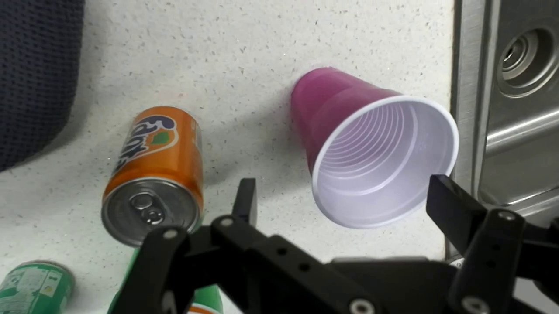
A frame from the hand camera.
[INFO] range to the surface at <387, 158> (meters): 0.236
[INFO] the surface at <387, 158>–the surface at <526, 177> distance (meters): 0.303
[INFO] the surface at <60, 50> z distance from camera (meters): 0.194
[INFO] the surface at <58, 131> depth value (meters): 0.227
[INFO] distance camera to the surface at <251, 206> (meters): 0.131
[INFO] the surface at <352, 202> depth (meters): 0.214
